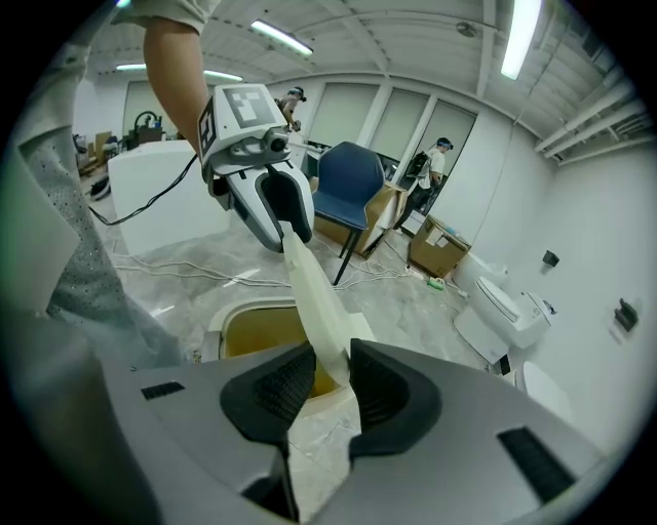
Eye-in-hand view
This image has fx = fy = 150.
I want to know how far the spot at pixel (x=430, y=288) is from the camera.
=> Approximately 1510 millimetres
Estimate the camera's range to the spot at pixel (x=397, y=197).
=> Approximately 1128 millimetres
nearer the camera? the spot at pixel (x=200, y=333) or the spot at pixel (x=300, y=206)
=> The spot at pixel (x=300, y=206)
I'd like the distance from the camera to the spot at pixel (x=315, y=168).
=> Approximately 2678 millimetres
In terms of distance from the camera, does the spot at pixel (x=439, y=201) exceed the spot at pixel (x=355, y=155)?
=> Yep
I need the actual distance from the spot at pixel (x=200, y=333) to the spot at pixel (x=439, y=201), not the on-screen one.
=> Approximately 3426 millimetres
